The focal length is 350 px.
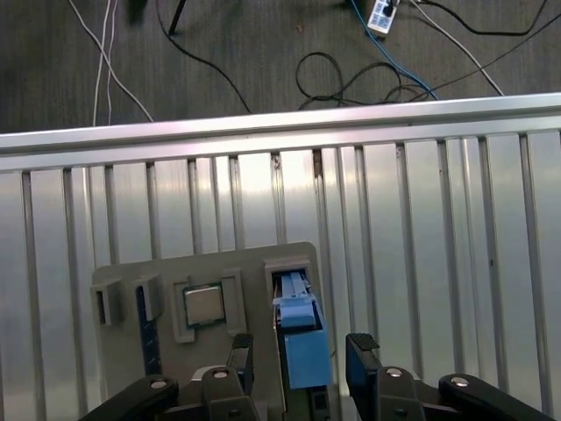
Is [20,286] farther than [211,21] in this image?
No

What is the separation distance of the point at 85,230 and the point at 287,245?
0.633ft

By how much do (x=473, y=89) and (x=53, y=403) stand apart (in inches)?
54.43

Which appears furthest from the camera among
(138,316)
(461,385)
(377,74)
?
(377,74)

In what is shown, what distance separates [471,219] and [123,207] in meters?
0.334

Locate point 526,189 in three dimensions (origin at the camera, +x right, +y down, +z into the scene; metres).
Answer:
(0.242, -0.024, 0.335)

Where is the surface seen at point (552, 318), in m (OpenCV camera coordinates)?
(0.263, 0.100, 0.330)

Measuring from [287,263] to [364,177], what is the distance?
114 mm

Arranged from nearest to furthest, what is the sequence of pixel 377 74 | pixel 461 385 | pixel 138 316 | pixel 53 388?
pixel 461 385, pixel 138 316, pixel 53 388, pixel 377 74

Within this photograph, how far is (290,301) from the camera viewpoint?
17.9 centimetres

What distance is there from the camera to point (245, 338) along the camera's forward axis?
146 millimetres

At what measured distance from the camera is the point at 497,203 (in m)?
0.333

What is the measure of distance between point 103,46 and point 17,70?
0.310 m

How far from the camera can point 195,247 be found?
13.10 inches

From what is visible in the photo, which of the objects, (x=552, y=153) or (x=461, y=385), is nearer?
(x=461, y=385)

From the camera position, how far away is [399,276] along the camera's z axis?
0.331 meters

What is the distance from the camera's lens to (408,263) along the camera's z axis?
334mm

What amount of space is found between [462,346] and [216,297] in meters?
0.237

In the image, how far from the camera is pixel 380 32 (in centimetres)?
116.7

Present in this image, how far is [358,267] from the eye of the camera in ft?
1.086

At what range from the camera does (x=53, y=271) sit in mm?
329

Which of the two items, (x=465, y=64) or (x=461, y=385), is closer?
(x=461, y=385)

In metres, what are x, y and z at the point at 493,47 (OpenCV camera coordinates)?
(0.751, -0.580, 1.197)
